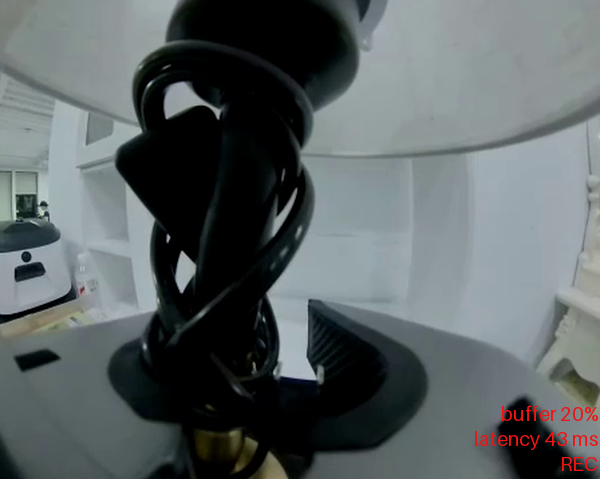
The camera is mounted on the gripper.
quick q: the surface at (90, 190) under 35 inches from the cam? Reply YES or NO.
YES

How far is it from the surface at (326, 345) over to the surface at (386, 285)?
about 21.9 inches

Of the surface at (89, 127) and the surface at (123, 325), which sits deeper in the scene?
the surface at (89, 127)

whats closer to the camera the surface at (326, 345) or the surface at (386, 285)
the surface at (326, 345)

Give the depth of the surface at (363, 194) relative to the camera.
about 21.8 inches

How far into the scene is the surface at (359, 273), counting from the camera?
about 23.5 inches

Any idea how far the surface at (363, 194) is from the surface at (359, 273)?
about 8.9 inches

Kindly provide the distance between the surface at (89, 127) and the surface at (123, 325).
about 29.2 inches

